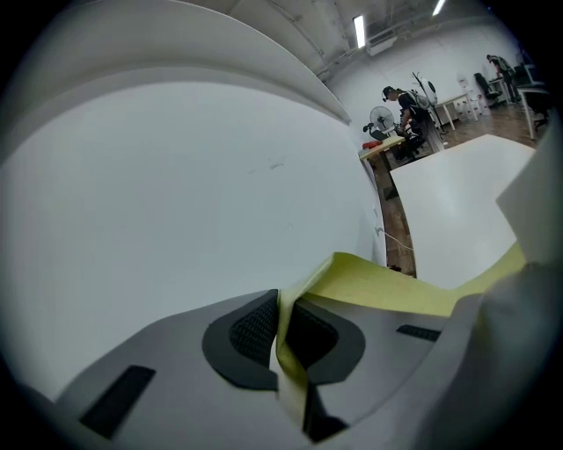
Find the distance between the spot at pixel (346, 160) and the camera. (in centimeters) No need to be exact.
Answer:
81
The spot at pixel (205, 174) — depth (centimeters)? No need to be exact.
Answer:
15
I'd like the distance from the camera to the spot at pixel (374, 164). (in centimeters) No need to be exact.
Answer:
293
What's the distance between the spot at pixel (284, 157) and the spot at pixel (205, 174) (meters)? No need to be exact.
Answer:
0.20
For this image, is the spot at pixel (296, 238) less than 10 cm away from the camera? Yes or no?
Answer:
No
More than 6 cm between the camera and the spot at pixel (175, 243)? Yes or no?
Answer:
Yes
